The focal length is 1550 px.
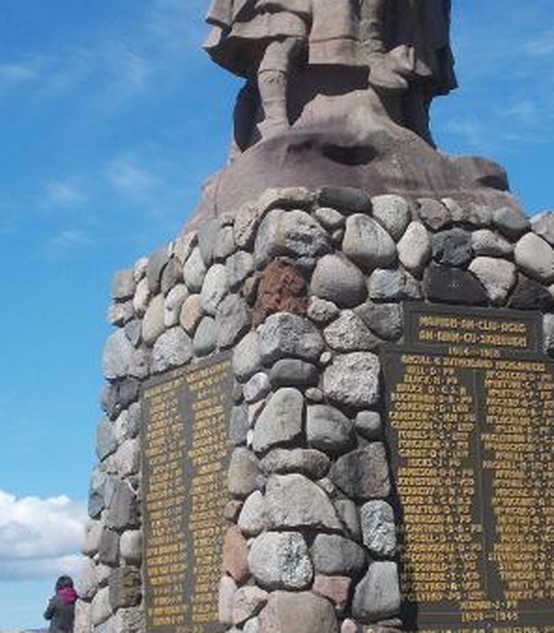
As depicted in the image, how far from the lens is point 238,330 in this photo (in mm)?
9158

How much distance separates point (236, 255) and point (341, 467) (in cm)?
154

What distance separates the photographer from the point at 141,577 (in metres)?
10.5

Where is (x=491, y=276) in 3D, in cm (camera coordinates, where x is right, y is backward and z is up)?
(132, -946, 25)

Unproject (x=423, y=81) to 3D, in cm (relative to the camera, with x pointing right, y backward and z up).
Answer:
(102, -1072, 163)

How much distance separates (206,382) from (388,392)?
1.32 m

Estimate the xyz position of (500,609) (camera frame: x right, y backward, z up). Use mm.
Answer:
(1303, -8970, -1708)

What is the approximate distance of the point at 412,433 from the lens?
895cm

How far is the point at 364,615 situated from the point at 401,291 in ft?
6.32

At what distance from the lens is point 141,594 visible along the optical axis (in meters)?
10.5

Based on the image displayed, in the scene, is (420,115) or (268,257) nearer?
(268,257)

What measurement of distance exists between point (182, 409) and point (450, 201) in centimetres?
220

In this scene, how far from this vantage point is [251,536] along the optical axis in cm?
862

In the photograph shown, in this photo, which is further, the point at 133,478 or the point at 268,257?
the point at 133,478

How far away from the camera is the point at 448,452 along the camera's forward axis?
9037mm

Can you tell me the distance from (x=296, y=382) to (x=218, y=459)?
3.63ft

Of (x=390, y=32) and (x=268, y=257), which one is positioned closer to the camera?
(x=268, y=257)

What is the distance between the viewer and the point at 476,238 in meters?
9.49

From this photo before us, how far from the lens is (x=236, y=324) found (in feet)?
30.1

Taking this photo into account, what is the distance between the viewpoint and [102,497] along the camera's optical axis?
36.4 ft

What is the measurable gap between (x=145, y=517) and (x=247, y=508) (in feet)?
6.43
